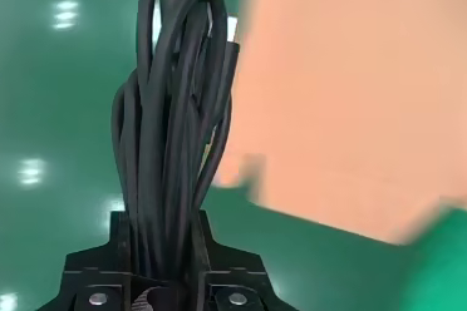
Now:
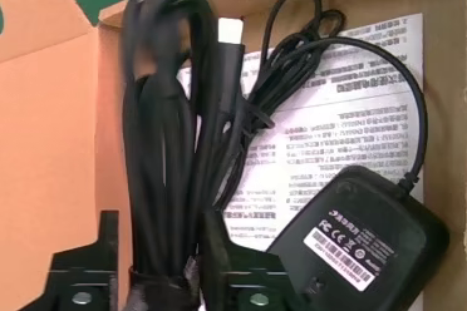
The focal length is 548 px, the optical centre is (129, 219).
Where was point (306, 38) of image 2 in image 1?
out of view
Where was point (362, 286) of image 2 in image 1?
out of view
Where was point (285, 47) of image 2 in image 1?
out of view
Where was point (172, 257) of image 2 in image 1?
moved
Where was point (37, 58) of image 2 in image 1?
out of view
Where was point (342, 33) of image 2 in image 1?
out of view
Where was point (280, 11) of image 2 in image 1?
out of view
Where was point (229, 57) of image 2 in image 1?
moved
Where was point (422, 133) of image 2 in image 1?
out of view
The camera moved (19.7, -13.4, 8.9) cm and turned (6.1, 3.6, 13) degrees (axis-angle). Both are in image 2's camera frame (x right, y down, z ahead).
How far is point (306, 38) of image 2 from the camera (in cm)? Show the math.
Match in image 1: out of view, so can't triangulate
Depth ≈ 24.5 cm
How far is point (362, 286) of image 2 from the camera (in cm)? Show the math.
Match in image 1: out of view, so can't triangulate
Depth ≈ 21.1 cm
